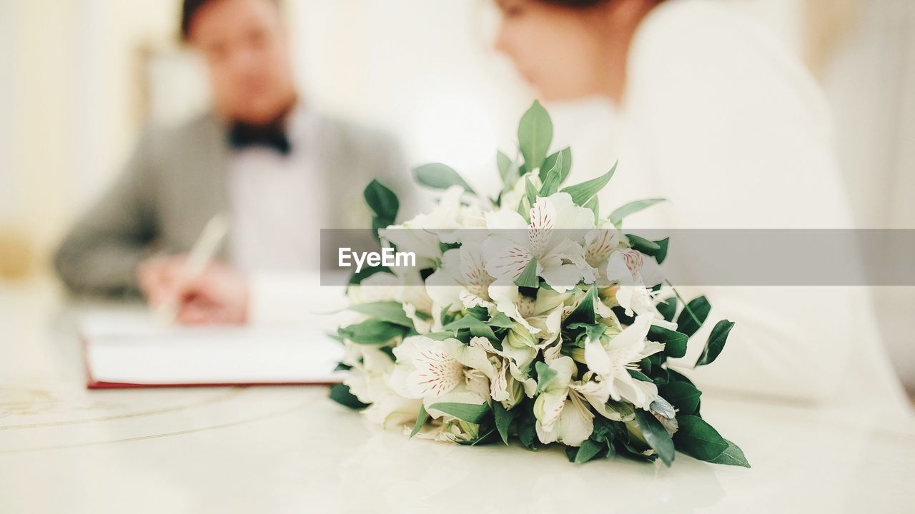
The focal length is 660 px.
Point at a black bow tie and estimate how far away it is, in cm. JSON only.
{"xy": [259, 136], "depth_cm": 118.6}
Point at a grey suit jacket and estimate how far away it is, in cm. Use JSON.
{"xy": [200, 194], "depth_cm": 110.9}
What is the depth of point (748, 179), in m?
0.486
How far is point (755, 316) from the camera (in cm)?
47.6
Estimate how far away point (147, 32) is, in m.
1.342
